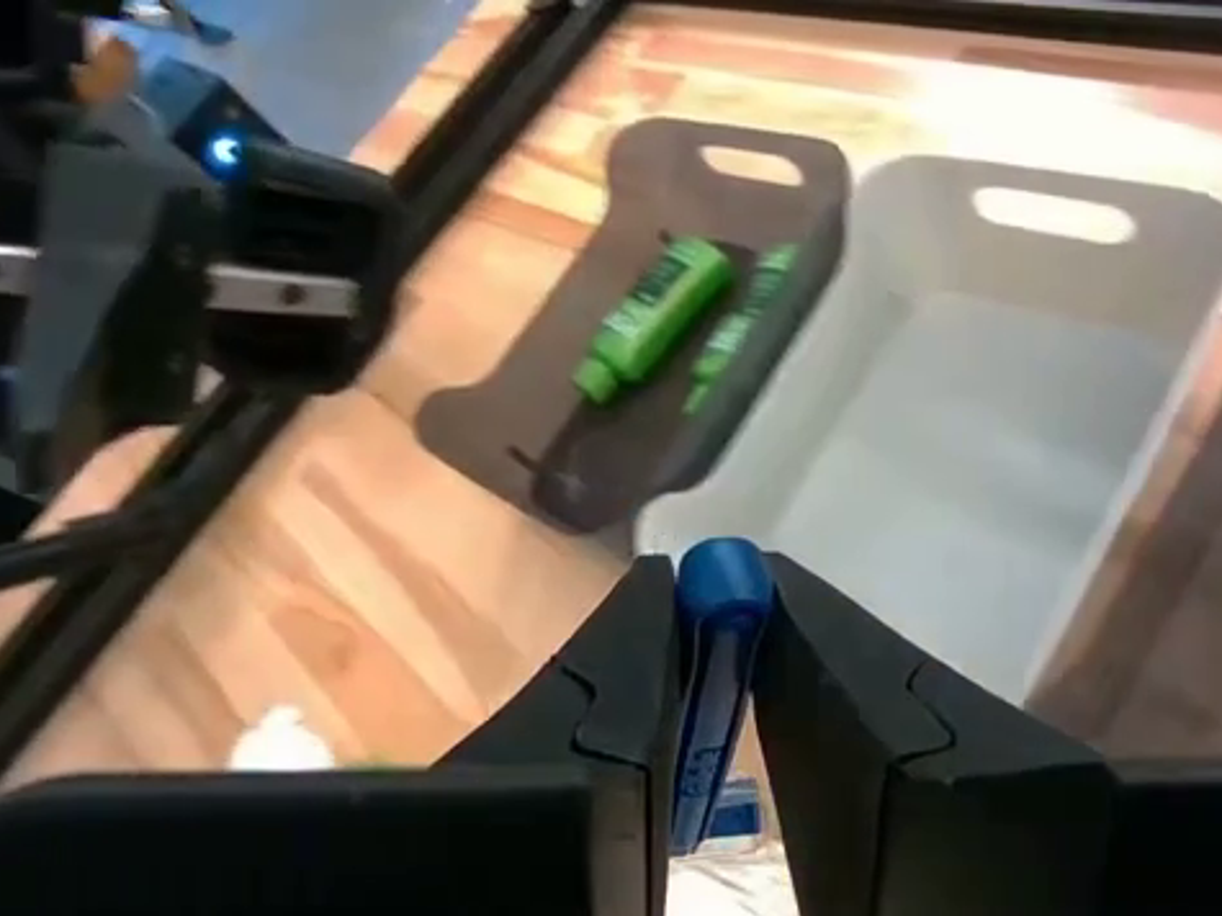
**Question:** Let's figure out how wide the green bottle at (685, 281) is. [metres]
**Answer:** 0.033 m

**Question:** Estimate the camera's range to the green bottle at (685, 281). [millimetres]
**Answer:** 420 mm

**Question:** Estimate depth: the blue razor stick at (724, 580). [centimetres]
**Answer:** 9.2 cm

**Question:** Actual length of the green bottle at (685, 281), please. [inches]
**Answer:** 3.9 in

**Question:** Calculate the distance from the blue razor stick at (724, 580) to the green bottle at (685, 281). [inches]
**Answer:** 13.5 in

